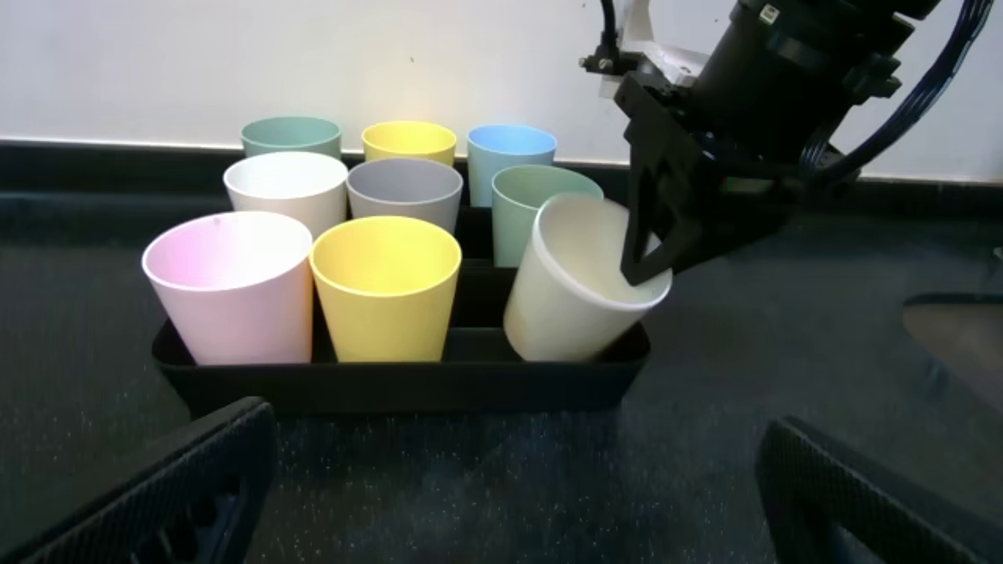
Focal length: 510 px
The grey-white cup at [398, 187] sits 35.4 cm from the camera.
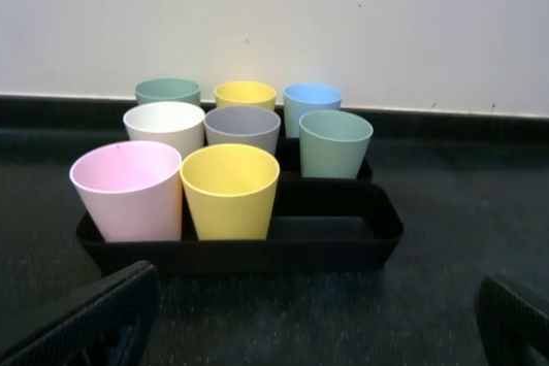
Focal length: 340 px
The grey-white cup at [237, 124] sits 35.6 cm from the camera.
